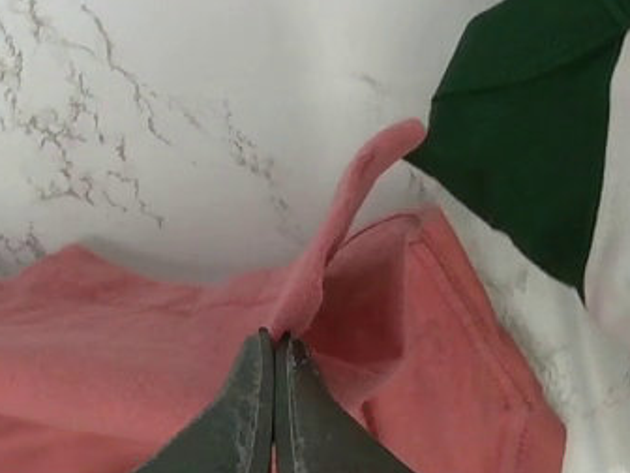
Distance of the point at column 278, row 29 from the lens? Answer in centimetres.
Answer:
Roughly 30.1 centimetres.
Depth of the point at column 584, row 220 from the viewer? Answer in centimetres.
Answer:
The depth is 19.1 centimetres.
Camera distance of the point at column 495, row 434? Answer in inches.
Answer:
Maybe 11.0 inches.
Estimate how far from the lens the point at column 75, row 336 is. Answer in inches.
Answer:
Its depth is about 10.0 inches.
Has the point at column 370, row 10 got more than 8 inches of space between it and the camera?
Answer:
yes
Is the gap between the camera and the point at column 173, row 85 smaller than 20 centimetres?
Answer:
no
